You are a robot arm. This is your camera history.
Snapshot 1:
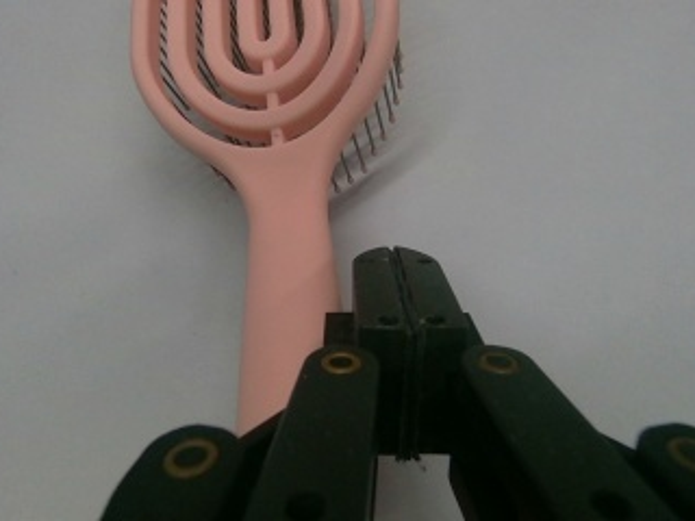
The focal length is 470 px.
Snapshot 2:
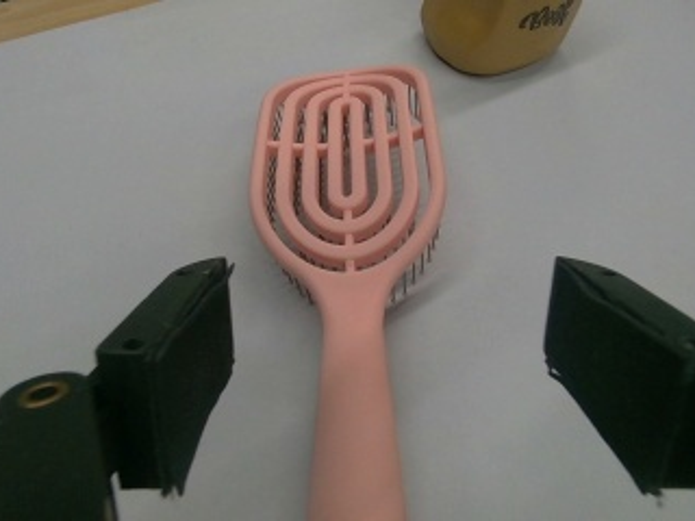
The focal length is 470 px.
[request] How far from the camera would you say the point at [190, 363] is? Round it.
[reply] 8 cm, roughly.
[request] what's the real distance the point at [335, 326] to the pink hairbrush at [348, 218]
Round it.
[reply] 4 cm or so.
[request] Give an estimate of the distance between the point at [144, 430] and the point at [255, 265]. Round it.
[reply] Estimated: 13 cm.
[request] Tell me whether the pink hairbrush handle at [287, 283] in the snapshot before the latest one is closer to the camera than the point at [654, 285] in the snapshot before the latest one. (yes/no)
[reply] yes
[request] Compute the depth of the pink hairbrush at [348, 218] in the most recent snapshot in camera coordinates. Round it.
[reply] 17 cm, roughly.
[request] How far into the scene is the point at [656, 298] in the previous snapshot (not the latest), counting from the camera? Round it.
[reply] 13 cm or so.
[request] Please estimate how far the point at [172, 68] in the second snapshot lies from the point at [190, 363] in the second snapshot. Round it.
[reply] About 24 cm apart.
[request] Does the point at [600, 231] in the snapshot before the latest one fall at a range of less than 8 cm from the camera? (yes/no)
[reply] no
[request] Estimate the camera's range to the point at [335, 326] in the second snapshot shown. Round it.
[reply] Around 15 cm.
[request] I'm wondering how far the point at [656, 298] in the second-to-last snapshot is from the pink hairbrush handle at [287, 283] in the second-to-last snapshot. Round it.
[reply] I get 10 cm.
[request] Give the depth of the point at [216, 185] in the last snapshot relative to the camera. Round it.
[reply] About 22 cm from the camera.
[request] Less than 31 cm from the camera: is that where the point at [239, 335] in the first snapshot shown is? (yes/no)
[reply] yes
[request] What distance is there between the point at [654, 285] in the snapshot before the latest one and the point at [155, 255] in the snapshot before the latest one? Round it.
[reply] It comes to 14 cm.
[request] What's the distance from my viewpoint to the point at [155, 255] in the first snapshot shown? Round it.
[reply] Roughly 14 cm from the viewpoint.
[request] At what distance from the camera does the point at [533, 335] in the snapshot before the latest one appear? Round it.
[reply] I'd estimate 12 cm.
